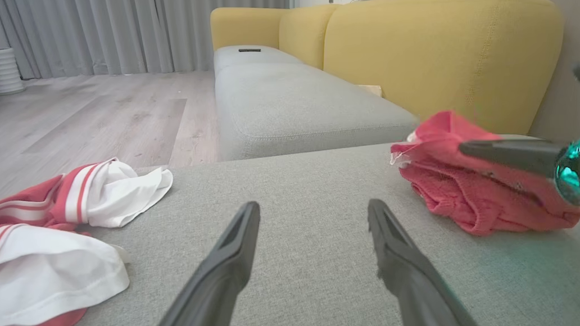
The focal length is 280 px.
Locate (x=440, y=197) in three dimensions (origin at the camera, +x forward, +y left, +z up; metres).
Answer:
(0.281, -0.162, -0.036)

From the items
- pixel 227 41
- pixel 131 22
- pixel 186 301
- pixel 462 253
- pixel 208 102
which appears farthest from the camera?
pixel 131 22

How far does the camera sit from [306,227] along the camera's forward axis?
0.288 metres

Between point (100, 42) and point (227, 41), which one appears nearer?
point (227, 41)

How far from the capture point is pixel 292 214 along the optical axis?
0.308 metres

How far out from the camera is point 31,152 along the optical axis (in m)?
1.441

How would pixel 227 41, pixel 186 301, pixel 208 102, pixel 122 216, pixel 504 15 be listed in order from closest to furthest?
pixel 186 301 → pixel 122 216 → pixel 504 15 → pixel 208 102 → pixel 227 41

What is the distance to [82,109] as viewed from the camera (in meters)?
2.103

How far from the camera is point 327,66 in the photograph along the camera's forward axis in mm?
1649

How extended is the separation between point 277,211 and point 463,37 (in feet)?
2.337

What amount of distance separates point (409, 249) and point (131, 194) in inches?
13.24

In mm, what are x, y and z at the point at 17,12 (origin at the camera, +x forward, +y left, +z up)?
(2958, 2802, 1547)

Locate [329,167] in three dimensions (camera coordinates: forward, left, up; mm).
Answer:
(420, -61, -7)

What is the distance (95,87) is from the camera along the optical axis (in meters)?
2.752

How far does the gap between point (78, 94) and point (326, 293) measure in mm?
3067

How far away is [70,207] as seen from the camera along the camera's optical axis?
0.282 meters

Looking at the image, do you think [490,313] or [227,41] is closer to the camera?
[490,313]

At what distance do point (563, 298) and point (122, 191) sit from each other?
468 millimetres

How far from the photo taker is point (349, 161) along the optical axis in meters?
0.439

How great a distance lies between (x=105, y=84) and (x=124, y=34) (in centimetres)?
78.2

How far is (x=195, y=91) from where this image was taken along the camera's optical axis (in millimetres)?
2601

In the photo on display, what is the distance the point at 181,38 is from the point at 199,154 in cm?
265.9

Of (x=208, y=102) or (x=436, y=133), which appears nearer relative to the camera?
(x=436, y=133)
